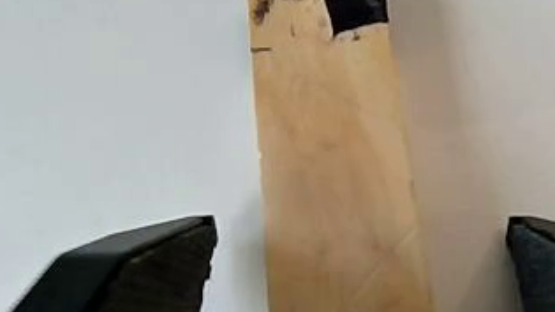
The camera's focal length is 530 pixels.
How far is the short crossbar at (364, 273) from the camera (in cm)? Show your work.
Real size ≈ 2.5 cm
Edges: (269, 285), (422, 266)
Apparent size = √((422 − 269)² + (285 − 266)²) = 154 px
Distance = focal length × real size / apparent size = 530 × 2.5 / 154 = 8.6 cm
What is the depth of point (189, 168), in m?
0.110
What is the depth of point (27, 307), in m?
0.064
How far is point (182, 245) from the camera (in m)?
0.080
